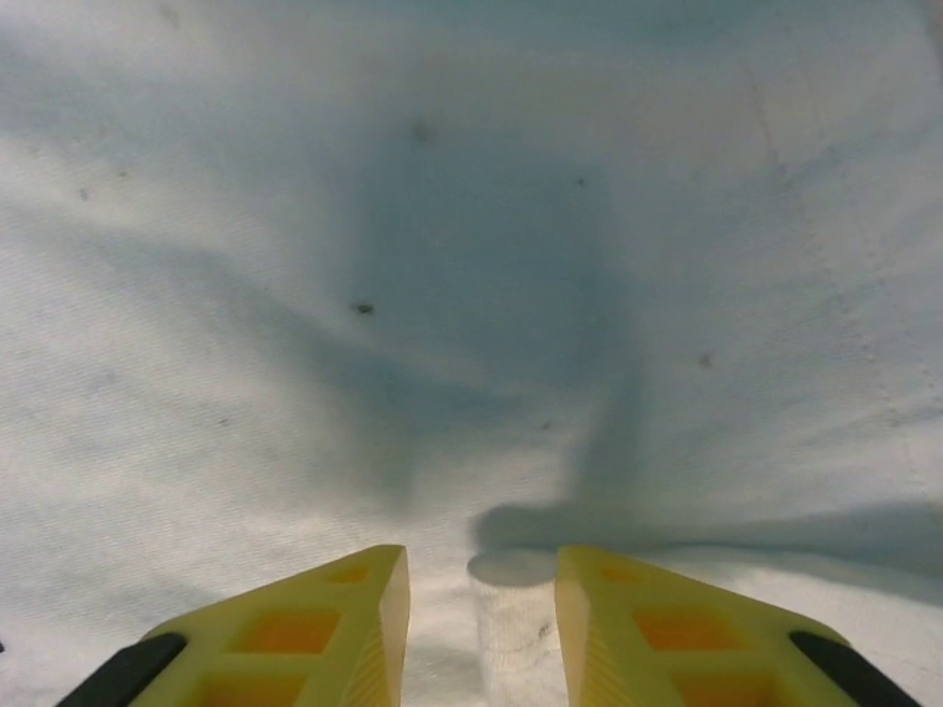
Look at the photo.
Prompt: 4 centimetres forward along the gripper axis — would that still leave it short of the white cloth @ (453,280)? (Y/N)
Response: N

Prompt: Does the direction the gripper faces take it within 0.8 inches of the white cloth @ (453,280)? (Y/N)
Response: N

